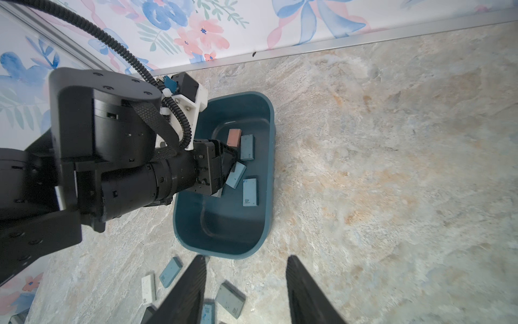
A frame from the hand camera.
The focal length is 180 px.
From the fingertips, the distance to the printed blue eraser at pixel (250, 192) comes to 0.219 metres.
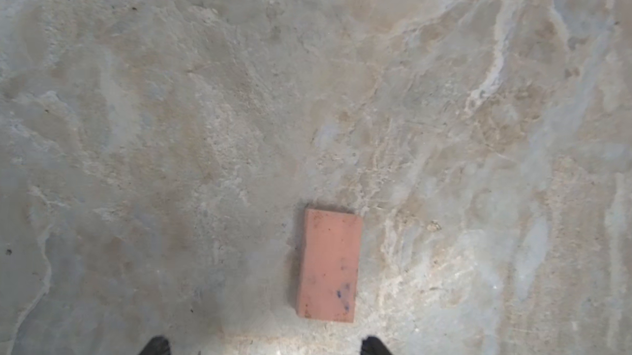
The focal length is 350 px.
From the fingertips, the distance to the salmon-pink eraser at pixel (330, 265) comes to 0.063 metres.
